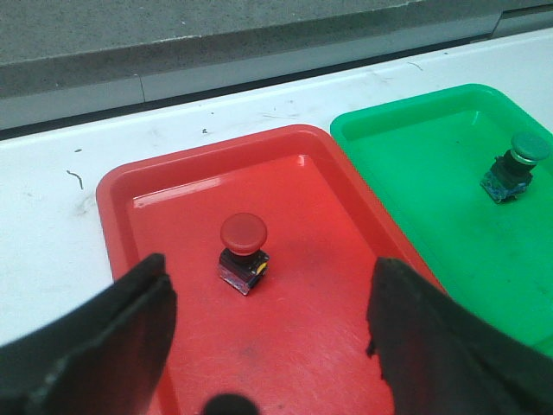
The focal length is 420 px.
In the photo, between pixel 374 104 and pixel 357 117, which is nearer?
pixel 357 117

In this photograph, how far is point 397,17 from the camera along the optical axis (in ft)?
1.936

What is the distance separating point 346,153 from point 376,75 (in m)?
0.204

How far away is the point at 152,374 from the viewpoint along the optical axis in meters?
0.099

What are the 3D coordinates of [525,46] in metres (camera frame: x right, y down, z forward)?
(0.412, -0.235, 0.708)

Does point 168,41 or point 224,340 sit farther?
point 168,41

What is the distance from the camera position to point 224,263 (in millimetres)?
368

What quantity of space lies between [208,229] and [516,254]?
1.037ft

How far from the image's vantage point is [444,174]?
0.508 m

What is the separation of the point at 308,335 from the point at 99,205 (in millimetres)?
229

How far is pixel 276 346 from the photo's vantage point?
35.8cm

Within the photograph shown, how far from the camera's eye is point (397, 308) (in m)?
0.100

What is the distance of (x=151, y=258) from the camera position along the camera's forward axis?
4.07 inches

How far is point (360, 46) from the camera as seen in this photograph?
0.614 meters

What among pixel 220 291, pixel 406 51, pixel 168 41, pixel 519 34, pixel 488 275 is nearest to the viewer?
pixel 220 291

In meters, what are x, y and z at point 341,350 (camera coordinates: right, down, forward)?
(0.054, 0.137, 0.359)

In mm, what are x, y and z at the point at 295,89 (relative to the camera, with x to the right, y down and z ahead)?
(25, -139, 598)

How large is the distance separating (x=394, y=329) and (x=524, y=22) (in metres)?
0.790

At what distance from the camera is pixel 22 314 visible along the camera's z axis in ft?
1.196

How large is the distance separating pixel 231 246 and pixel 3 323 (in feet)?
0.675

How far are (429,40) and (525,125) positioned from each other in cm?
20.3

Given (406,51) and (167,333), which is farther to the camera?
(406,51)

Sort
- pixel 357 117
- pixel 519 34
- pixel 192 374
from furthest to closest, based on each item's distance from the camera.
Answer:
1. pixel 519 34
2. pixel 357 117
3. pixel 192 374
